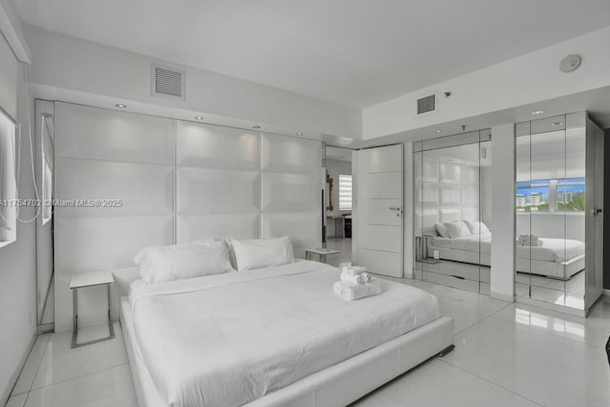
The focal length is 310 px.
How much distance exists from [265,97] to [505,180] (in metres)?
3.26

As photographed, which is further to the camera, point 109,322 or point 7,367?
point 109,322

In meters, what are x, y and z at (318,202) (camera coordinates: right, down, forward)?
(0.22, -0.02, 4.85)

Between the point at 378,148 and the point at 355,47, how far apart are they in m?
2.55

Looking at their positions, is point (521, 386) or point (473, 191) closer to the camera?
point (521, 386)

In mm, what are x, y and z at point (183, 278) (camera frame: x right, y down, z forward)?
(-1203, 741, 3051)

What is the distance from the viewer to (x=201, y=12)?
249cm

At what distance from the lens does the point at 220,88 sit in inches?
141

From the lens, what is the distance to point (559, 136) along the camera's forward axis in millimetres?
3578

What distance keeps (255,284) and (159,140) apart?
1.97m

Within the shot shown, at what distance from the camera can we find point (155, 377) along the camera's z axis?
1.58 meters

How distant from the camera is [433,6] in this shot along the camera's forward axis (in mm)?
2400

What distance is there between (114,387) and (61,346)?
3.32 feet

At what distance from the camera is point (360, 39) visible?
2.90 meters

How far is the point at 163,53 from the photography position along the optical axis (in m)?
3.10

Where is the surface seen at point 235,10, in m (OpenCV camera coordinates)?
(-0.56, -1.54, 2.46)

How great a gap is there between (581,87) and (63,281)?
5230 millimetres

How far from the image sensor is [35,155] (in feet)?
9.37

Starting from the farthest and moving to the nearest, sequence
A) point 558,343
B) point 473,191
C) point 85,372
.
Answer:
point 473,191 → point 558,343 → point 85,372

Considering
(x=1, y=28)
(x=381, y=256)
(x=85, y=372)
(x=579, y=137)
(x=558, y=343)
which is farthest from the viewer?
(x=381, y=256)

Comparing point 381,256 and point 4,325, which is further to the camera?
point 381,256

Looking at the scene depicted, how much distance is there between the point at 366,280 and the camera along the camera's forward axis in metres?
2.60

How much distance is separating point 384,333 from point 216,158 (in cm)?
281
